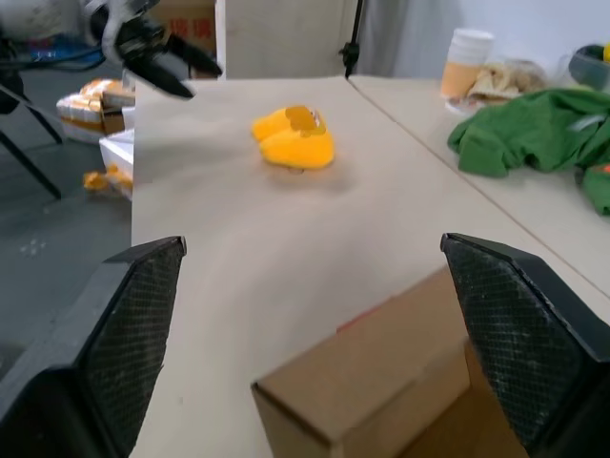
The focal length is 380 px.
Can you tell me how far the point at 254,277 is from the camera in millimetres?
312

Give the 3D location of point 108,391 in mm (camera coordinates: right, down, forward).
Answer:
(-31, 27, 61)

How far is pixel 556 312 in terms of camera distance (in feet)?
0.206

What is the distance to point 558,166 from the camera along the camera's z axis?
1.662 ft

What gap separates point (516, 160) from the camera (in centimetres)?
49.8

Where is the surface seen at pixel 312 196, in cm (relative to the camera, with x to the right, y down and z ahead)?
(1.4, -3.1, 41.4)

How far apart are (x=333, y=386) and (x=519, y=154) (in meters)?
0.472

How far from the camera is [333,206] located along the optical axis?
0.402 metres

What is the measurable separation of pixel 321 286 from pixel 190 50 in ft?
1.046

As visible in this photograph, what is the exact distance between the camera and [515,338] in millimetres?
71

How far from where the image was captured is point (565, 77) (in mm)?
675

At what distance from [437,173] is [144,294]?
1.506ft

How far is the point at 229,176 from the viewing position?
43.2 cm

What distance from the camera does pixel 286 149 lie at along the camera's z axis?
44.1 centimetres

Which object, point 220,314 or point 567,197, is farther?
point 567,197

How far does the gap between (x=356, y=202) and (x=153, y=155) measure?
0.800 feet

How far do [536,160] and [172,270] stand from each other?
54.2 cm

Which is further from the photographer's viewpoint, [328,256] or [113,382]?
[328,256]

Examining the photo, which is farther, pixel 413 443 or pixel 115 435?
pixel 413 443

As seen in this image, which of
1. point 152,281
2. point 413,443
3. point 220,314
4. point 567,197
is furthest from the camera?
point 567,197

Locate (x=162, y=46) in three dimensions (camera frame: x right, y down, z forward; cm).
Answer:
(-14.4, -18.7, 40.0)

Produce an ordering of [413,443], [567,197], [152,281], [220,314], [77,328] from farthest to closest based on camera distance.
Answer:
[567,197] → [220,314] → [413,443] → [152,281] → [77,328]

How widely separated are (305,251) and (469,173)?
0.277 metres
